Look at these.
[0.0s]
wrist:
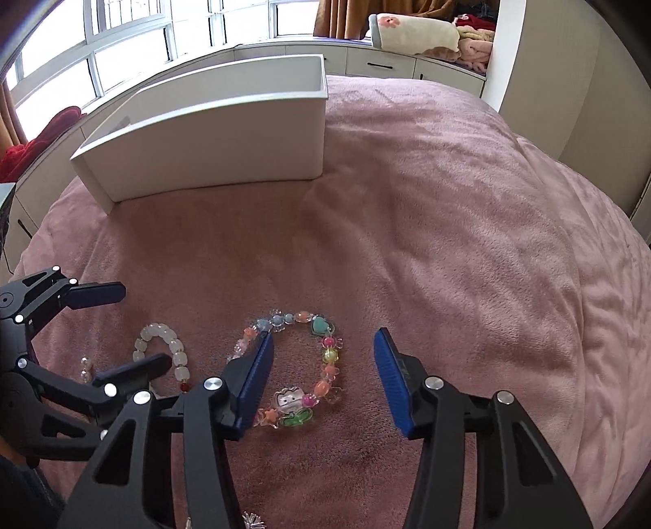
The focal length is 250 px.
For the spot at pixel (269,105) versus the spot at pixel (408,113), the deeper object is the spot at pixel (408,113).
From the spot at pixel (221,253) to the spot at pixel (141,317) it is 8.8 cm.
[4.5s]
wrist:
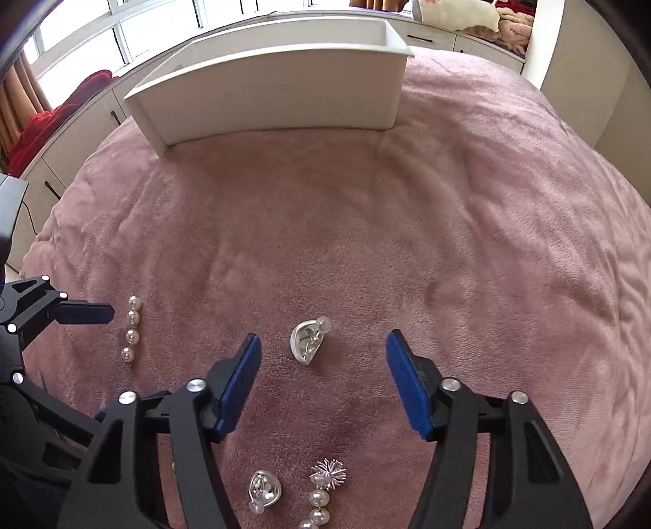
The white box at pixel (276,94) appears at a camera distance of 19.1 cm.
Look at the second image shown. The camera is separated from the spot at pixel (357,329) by 14.2 cm.
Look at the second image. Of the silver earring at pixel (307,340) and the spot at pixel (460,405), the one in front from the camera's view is the spot at pixel (460,405).
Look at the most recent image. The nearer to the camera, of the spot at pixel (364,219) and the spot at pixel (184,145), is the spot at pixel (364,219).
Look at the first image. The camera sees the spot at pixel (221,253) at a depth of 18.9 cm.
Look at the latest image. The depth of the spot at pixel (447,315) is 13.6 cm.
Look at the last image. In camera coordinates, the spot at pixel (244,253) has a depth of 16.9 cm.
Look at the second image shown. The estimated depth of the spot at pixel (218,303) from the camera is 15.6 cm.
